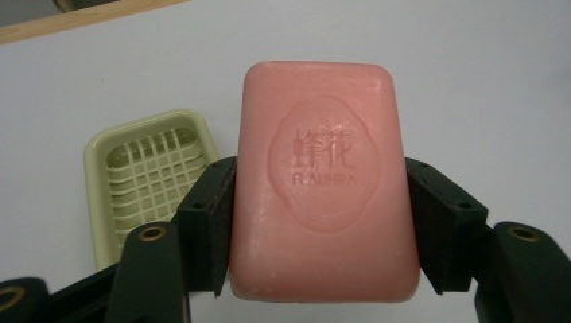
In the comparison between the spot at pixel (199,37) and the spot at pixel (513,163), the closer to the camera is the spot at pixel (513,163).
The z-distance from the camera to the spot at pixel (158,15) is 33 cm.
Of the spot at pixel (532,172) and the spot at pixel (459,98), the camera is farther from the spot at pixel (459,98).
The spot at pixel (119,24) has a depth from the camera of 32 cm.
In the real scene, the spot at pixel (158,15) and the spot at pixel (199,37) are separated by 6 cm, point to point.
